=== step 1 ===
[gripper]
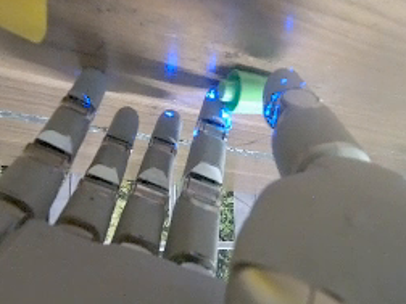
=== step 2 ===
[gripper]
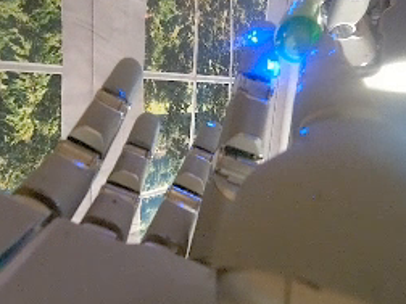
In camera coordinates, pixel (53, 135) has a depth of 50.6 cm.
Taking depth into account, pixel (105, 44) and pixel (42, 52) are 10.2 cm apart.
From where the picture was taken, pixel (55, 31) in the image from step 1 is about 14.0 cm away.
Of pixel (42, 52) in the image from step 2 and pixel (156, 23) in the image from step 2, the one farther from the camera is pixel (156, 23) in the image from step 2.
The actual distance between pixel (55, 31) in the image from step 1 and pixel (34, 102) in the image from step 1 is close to 10.4 cm.
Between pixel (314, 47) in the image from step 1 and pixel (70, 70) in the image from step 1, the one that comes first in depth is pixel (314, 47) in the image from step 1.
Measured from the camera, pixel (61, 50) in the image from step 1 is 15.6 cm away.
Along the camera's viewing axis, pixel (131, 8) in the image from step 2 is 57.5 cm out.
